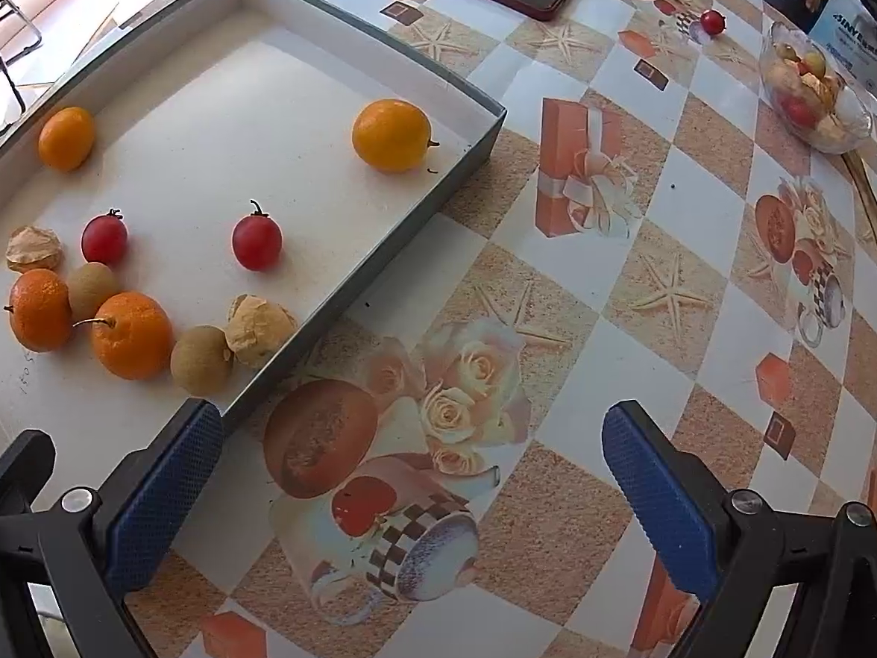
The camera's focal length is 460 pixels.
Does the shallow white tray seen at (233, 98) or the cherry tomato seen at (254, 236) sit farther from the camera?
the shallow white tray
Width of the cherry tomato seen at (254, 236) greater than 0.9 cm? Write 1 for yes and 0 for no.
1
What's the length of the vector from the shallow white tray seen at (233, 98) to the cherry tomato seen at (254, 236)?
10.2 cm
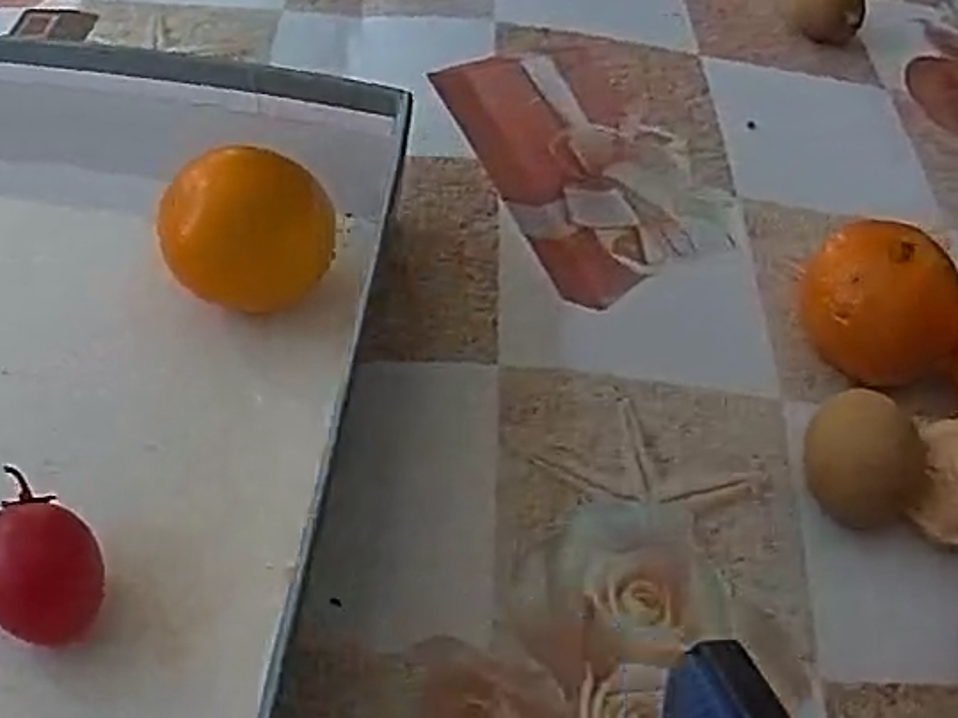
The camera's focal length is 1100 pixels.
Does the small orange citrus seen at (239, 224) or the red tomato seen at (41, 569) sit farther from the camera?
the small orange citrus
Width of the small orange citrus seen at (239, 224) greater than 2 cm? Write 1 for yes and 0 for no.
1
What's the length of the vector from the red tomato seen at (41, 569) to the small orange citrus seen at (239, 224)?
7.7 cm
